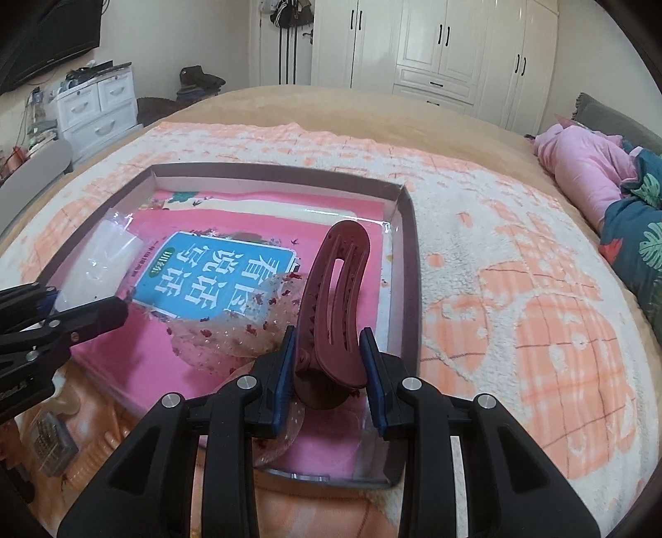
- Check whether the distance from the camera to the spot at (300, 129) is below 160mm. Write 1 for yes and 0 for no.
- 0
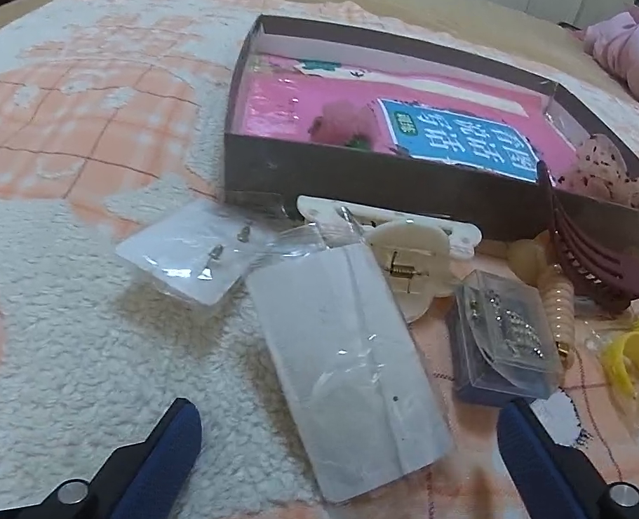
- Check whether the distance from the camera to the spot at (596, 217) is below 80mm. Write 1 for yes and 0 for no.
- 0
